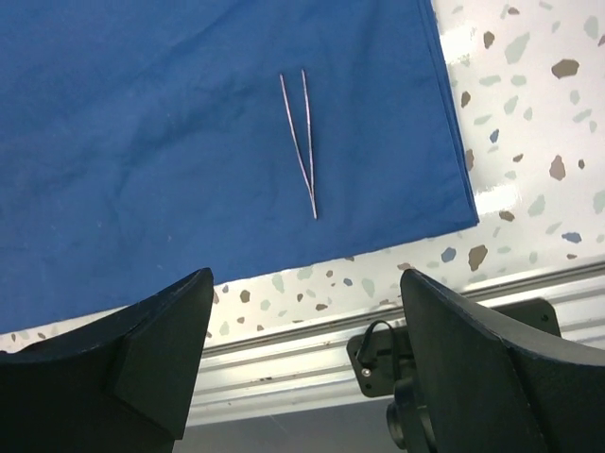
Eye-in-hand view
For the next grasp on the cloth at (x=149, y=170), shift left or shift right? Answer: Easy: left.
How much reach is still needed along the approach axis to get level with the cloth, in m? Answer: Around 0.221 m forward.
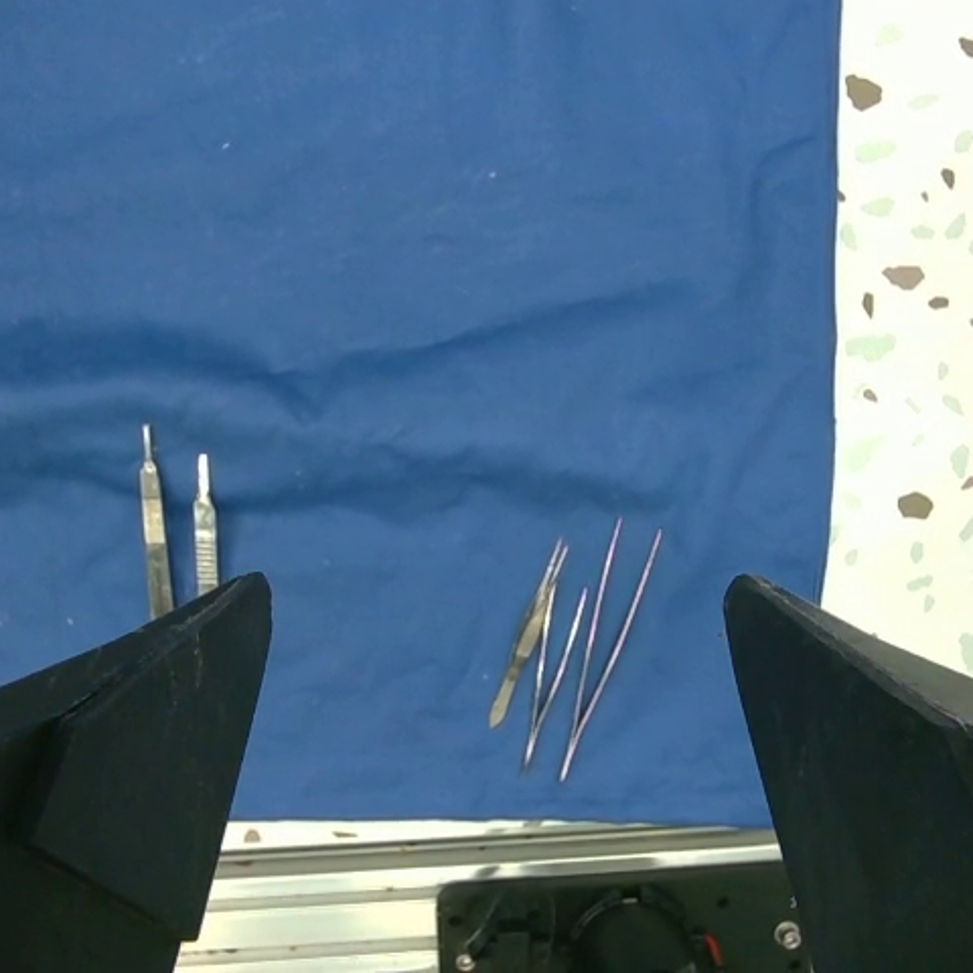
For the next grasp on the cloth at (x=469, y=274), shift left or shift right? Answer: Easy: left.
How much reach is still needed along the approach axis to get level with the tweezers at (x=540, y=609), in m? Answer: Around 0.126 m forward.
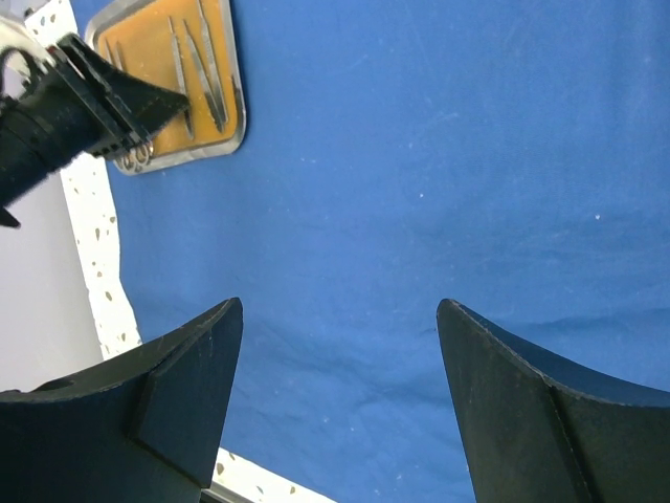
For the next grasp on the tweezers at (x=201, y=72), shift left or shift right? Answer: Easy: left.
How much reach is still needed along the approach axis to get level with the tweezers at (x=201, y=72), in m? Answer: Around 0.330 m forward.
